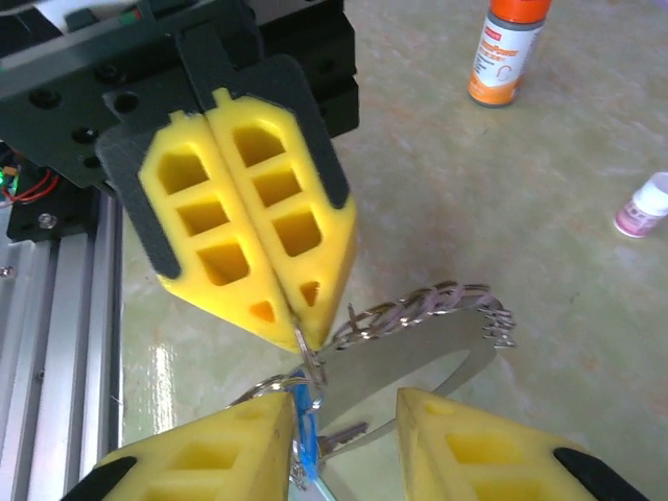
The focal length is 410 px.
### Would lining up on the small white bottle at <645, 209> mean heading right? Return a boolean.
true

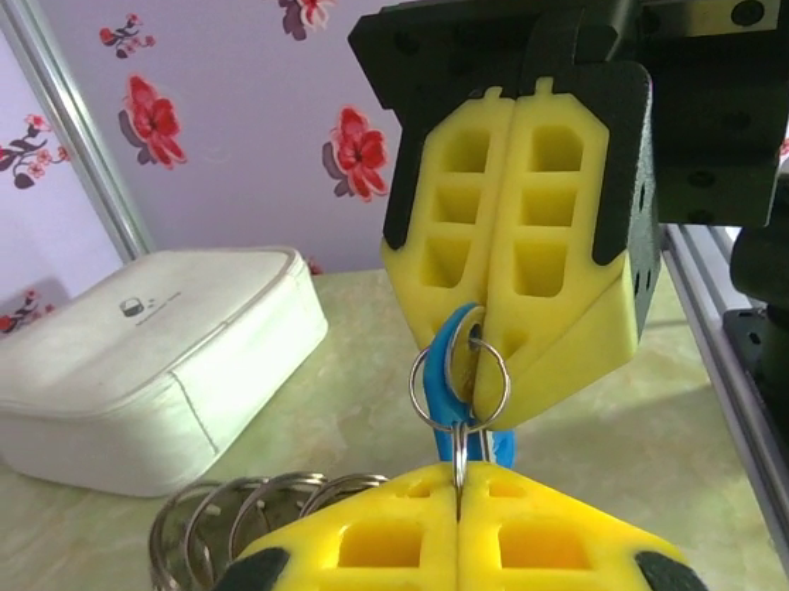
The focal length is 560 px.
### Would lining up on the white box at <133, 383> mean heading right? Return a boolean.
false

